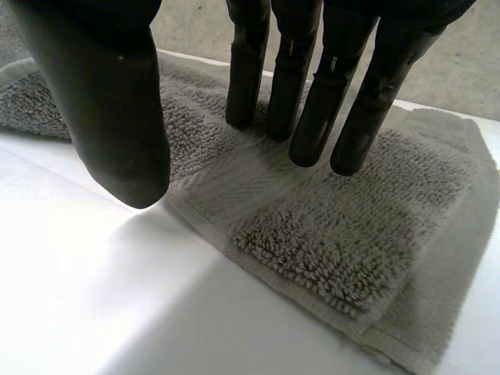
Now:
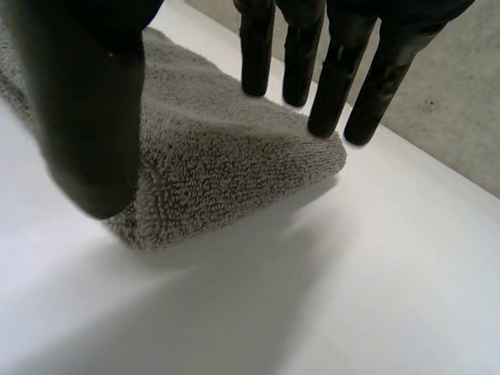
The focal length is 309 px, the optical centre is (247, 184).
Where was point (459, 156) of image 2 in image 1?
[450, 95]
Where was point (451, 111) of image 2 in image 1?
[425, 52]
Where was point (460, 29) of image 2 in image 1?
out of view
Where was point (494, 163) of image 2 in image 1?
[489, 89]
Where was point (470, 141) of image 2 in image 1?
[456, 75]
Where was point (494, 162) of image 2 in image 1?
[489, 88]
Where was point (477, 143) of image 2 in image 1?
[464, 75]
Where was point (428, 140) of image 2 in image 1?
[412, 89]
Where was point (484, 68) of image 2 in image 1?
out of view
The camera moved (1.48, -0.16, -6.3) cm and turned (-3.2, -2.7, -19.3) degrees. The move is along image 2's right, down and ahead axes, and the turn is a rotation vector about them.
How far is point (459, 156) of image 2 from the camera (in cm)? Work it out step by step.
Same point in image 1: (450, 95)
Lens distortion: small
Corrected for the turn = (450, 95) rotated by (3.2, 2.7, 19.3) degrees = (496, 151)
Shift in x = 496 − 459 = 37 px
Pixels from centre = 496 − 247 = 249 px
Depth = (focal length × move right − pixels from centre × move ahead) ÷ shift = (309 × 1.48 − 249 × (-6.3)) ÷ 37 = (457.32 − (-1568.7)) ÷ 37 = 2026.02 ÷ 37 = 54.8 cm
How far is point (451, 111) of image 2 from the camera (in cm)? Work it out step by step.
Same point in image 1: (425, 52)
Lens distortion: small
Corrected for the turn = (425, 52) rotated by (3.2, 2.7, 19.3) degrees = (488, 100)
Shift in x = 488 − 451 = 37 px
Pixels from centre = 488 − 247 = 241 px
Depth = (focal length × move right − pixels from centre × move ahead) ÷ shift = (309 × 1.48 − 241 × (-6.3)) ÷ 37 = (457.32 − (-1518.3)) ÷ 37 = 1975.62 ÷ 37 = 53.4 cm
